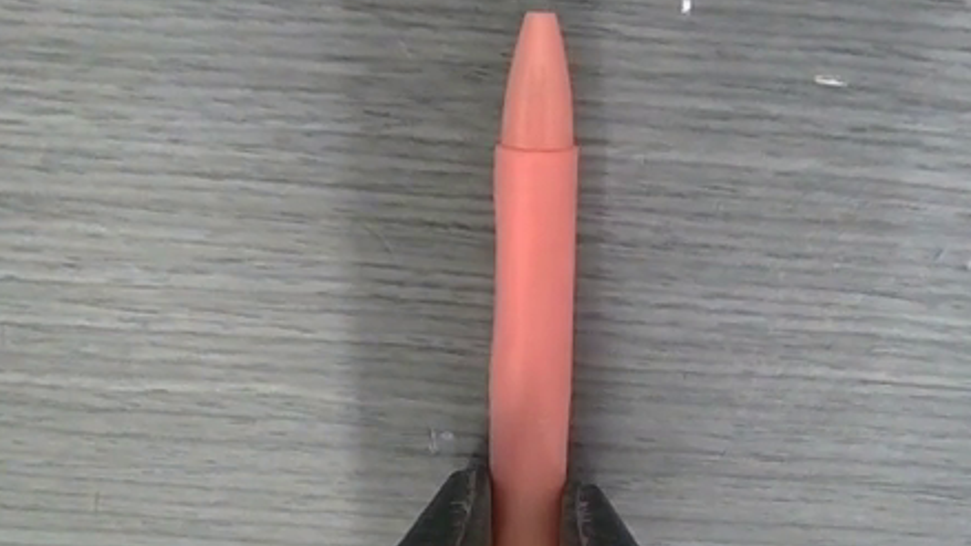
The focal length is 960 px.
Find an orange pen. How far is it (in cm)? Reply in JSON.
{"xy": [534, 166], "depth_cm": 12.4}
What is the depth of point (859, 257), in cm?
13.6
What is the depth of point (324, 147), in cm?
13.2
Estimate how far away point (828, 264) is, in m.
0.136
